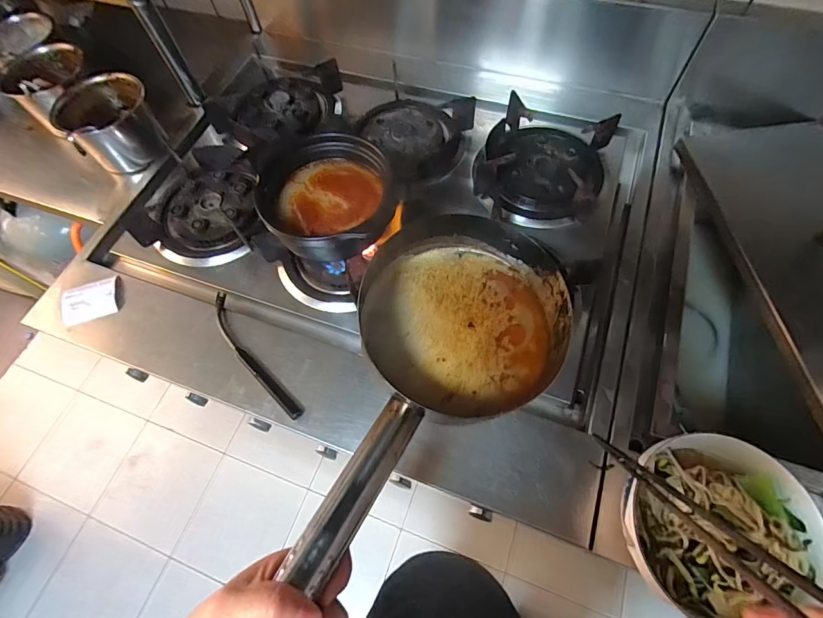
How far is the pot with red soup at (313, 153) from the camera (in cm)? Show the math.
Opposite edges: (254, 197), (398, 197)
Real span across the line of sight: about 19.5 cm
Apparent span = 398 - 254 = 144 px
Focal length: about 420 px
Distance from the camera = focal length * real span / apparent span = 420 * 19.5 / 144 = 56.9 cm
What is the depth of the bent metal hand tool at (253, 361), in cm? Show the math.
Opposite edges: (215, 299), (297, 419)
Real span across the line of sight: about 20.4 cm
Apparent span = sqrt((297 - 215)^2 + (419 - 299)^2) = 145 px
Distance from the camera = focal length * real span / apparent span = 420 * 20.4 / 145 = 59.1 cm
